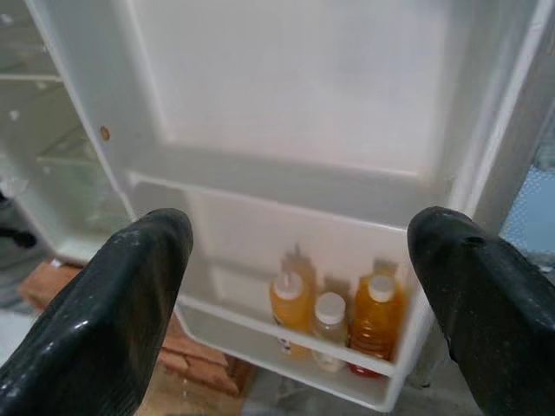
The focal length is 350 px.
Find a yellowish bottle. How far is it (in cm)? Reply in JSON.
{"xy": [291, 296], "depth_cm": 48.0}
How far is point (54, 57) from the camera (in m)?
0.316
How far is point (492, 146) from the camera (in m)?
0.220
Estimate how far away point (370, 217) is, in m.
0.297
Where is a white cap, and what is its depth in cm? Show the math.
Pixel: (330, 305)
Edge pixels: (329, 292), (329, 324)
Size in the image = 324 - 292 = 32 px
Actual size ≈ 4.3 cm
Distance = focal length * actual size / size in the image = 350 * 4.3 / 32 = 47.0 cm
